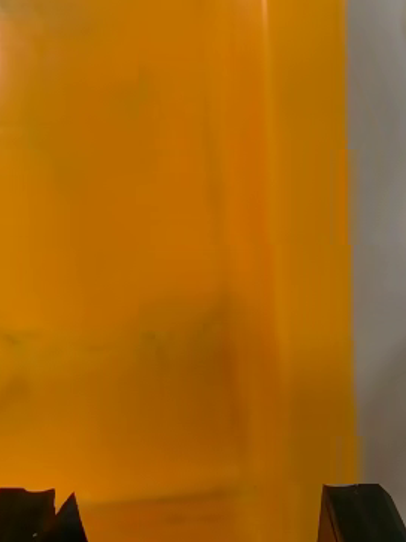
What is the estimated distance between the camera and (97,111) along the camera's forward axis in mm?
163

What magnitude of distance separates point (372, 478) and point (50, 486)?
11.5cm

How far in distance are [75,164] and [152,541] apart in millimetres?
125

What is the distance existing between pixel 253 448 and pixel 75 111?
124 mm

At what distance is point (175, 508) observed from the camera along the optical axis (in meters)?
0.210

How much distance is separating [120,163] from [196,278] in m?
0.043

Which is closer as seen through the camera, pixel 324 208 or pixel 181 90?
pixel 324 208

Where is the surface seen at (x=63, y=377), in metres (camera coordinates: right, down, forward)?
(-0.045, 0.034, 0.192)

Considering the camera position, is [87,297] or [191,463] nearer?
[87,297]

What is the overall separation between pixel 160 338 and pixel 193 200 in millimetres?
46

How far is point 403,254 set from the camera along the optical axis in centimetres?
18.9

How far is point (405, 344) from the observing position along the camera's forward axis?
201mm

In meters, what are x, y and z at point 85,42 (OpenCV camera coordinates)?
(-0.032, -0.063, 0.157)

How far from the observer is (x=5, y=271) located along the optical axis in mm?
178

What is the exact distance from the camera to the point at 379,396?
0.681 feet

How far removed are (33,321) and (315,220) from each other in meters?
0.107

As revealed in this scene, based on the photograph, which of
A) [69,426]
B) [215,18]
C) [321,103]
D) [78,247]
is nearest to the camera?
[321,103]

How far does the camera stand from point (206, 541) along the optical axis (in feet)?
0.645

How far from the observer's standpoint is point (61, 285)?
0.181 metres

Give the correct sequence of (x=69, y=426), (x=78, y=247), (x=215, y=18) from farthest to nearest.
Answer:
(x=69, y=426), (x=78, y=247), (x=215, y=18)

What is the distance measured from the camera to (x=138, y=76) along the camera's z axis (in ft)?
0.528

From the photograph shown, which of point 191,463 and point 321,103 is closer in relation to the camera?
point 321,103

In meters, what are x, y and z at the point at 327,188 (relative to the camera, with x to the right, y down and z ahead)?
(0.023, -0.016, 0.110)
